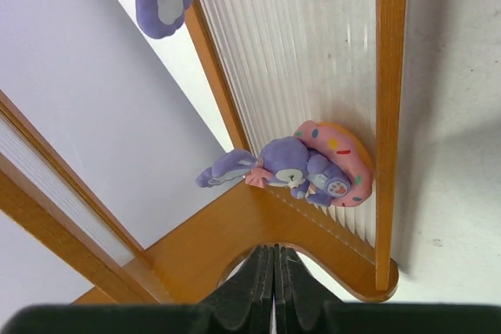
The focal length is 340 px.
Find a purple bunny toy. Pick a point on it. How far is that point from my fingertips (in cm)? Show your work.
Where the fingertips would meet: at (269, 236), depth ≈ 14.9 cm
Purple bunny toy: at (290, 164), depth ≈ 19.8 cm
Ahead = object depth - fingertip depth = 19.8 - 14.9 = 4.9 cm
Right of the fingertips ≈ 1.1 cm
Down from the fingertips ≈ -3.5 cm
Straight-line distance = √(ahead² + right² + down²) = √(4.9² + 1.1² + (-3.5)²) = 6.1 cm
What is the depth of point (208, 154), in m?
0.50
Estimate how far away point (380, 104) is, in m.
0.15
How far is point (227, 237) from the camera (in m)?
0.32
